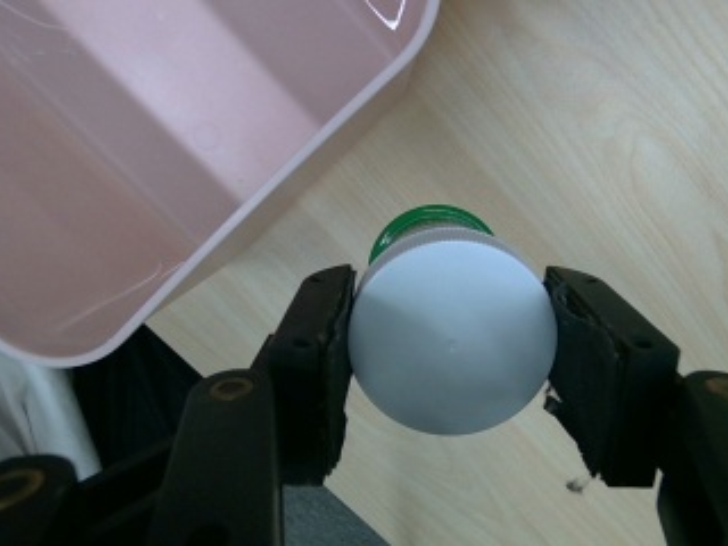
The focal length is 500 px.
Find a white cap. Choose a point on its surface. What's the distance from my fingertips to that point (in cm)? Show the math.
Where the fingertips would meet: at (443, 301), depth: about 11.2 cm
White cap: at (453, 317), depth: about 8.7 cm
Forward = object depth - fingertip depth = 8.7 - 11.2 = -2.5 cm
Right of the fingertips: about 0.0 cm
Down from the fingertips: about 0.1 cm
Total distance = sqrt(forward^2 + right^2 + down^2) = sqrt((-2.5)^2 + 0.0^2 + 0.1^2) = 2.5 cm
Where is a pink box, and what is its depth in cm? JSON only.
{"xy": [126, 114], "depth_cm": 23.9}
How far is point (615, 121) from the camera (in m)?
0.247
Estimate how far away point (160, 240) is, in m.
0.250
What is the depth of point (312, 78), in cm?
23.6
